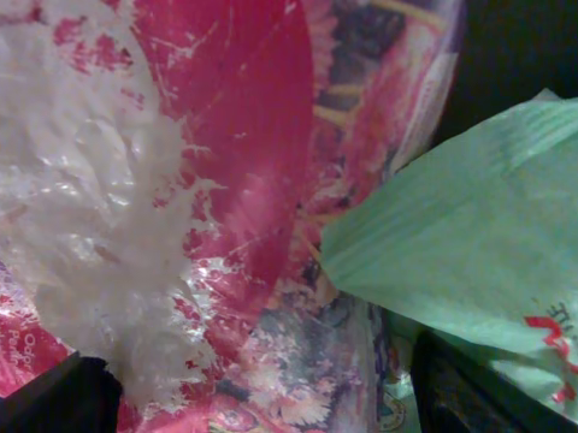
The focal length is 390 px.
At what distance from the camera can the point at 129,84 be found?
0.067 metres

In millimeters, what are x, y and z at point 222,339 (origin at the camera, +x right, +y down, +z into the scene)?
(-14, 25, 79)

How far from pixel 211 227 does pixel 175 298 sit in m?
0.017

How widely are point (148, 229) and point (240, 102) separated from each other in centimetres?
3.0

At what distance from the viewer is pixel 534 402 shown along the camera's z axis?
68 millimetres

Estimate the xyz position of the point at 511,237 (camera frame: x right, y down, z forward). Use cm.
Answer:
(3.9, 0.4, 7.1)

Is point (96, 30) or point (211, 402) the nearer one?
point (96, 30)

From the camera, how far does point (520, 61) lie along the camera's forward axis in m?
0.083

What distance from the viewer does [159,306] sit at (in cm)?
7.9

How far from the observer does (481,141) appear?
7.3cm

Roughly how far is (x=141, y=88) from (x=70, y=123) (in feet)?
0.053

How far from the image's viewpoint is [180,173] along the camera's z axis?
0.071 metres

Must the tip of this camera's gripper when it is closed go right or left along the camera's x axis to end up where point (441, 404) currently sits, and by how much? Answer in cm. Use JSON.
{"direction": "right", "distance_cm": 3.7}

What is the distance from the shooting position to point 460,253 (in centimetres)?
7.1

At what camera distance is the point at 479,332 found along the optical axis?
7.0cm

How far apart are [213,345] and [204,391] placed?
0.041 feet

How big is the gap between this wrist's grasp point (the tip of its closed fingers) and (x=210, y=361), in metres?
0.018

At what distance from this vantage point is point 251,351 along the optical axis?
0.262 feet

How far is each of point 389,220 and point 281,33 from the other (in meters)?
0.037

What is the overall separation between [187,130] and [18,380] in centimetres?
8.5

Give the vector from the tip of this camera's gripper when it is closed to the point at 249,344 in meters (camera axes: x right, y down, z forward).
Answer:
(-0.002, -0.008, -0.016)

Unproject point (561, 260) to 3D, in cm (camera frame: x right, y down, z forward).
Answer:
(4.6, 0.8, 6.9)
